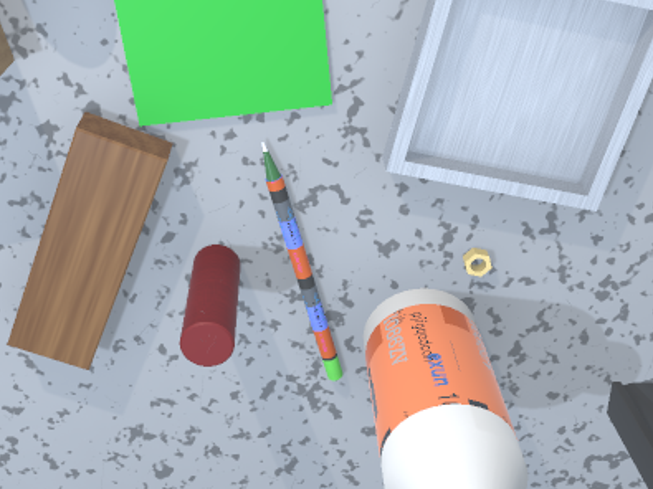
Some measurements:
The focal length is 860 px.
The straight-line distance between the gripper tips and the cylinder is 0.275 meters.
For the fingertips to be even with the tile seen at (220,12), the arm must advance 0.289 meters.
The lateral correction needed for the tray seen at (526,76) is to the right.
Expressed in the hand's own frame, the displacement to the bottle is 0.068 meters right, 0.159 meters down and 0.192 meters forward.
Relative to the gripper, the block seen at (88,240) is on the left.
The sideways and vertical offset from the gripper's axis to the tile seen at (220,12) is 0.031 meters left and 0.001 meters up.
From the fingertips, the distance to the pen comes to 0.321 meters.
